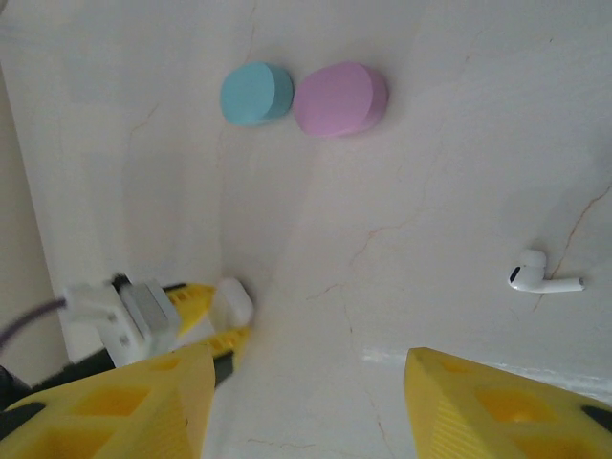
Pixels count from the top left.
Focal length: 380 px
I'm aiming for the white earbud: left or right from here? Right, that's it.
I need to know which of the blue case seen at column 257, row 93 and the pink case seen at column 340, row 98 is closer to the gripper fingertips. The pink case is the nearer one.
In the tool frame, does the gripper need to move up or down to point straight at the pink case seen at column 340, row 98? In the end effector's frame, the vertical direction toward the pink case seen at column 340, row 98 is up.
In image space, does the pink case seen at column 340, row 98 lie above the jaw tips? Yes.
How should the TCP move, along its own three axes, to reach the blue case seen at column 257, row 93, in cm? Go 3.6 cm left, 4.1 cm up and 20.7 cm forward.
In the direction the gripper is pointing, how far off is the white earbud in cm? Something like 8.9 cm.
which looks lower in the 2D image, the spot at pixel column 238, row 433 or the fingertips The spot at pixel column 238, row 433 is lower in the 2D image.
